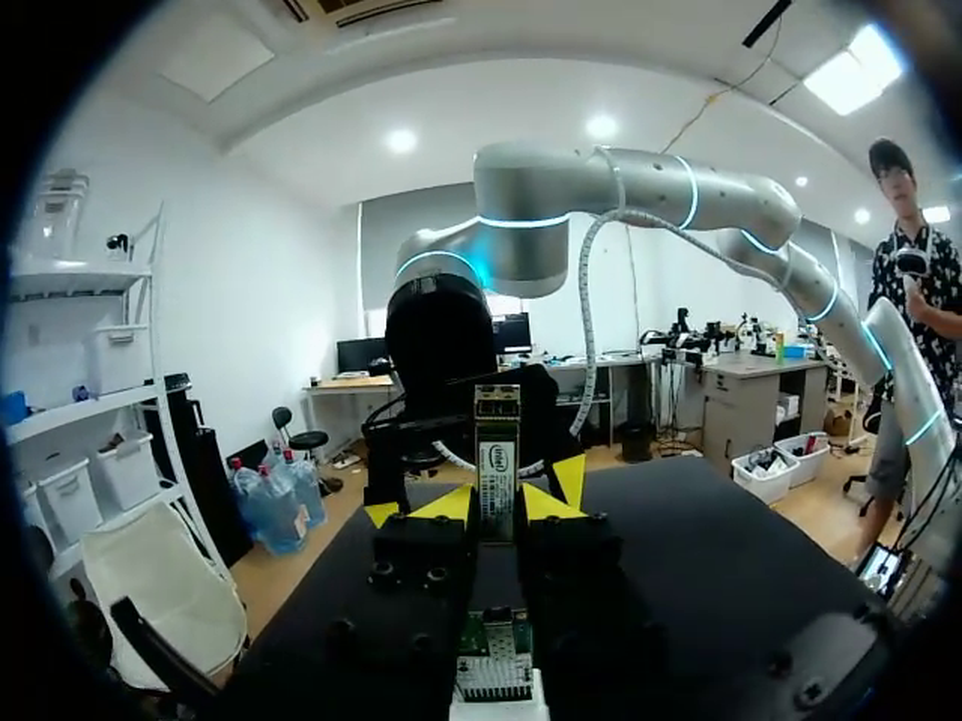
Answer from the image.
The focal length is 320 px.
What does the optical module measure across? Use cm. Just about 1.5 centimetres.
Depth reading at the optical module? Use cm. Maybe 11.7 centimetres.
